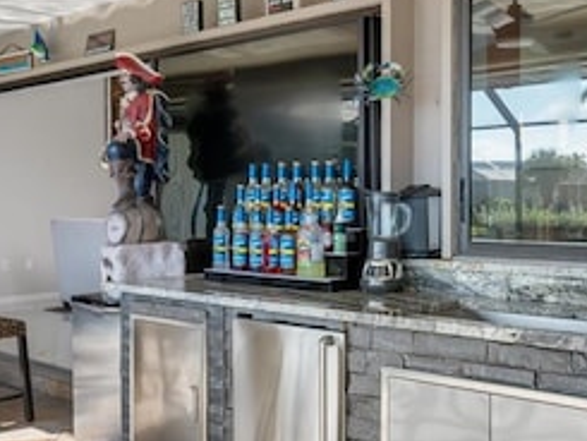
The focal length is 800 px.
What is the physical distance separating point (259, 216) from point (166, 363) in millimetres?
724

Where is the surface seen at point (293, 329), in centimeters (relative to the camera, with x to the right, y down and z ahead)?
(0, 38, 282)

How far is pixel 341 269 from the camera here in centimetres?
315

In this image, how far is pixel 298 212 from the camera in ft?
10.8

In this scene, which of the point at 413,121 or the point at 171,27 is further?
the point at 171,27

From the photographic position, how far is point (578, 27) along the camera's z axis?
2.88 m

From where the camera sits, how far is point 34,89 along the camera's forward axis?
5.67 metres

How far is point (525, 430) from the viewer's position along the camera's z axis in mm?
2246

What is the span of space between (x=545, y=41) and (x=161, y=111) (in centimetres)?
193

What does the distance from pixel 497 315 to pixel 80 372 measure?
2.17m

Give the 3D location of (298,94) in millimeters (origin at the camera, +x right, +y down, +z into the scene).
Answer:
(23, -591, 3745)

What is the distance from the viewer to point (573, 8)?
9.46 ft

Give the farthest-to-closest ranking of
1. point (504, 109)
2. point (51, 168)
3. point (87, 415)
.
point (51, 168) > point (87, 415) > point (504, 109)

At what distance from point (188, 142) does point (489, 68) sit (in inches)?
70.6

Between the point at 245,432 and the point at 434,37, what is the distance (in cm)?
173

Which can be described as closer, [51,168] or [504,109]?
[504,109]

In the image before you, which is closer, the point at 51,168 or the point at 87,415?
the point at 87,415

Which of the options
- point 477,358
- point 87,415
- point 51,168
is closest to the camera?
point 477,358

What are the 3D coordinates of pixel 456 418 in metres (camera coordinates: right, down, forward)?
(0.49, 0.59, 2.40)

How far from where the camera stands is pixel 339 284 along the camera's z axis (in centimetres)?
312

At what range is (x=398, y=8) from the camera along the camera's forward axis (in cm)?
330

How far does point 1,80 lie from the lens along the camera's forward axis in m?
5.56

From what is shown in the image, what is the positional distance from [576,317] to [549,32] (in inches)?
42.2
